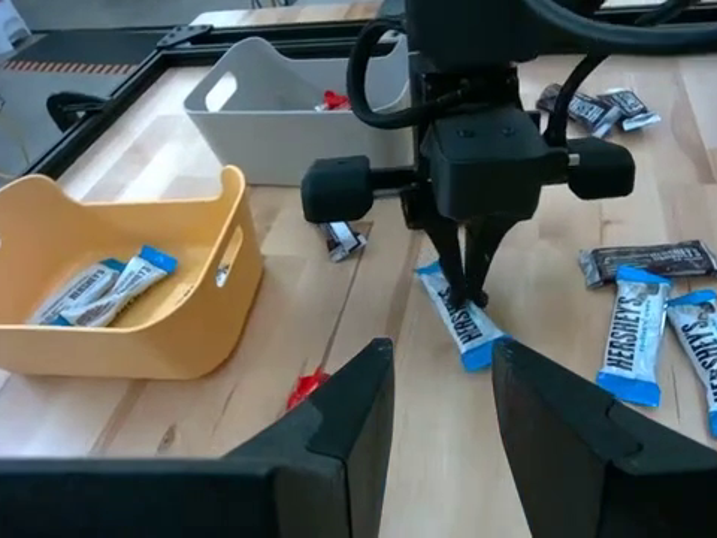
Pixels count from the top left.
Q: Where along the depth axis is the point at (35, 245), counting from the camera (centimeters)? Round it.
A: 40
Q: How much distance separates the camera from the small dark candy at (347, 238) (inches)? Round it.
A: 15
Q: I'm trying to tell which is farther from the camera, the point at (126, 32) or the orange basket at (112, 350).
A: point at (126, 32)
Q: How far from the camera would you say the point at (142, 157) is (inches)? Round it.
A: 21
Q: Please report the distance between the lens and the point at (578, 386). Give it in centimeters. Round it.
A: 8
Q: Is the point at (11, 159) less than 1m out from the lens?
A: no
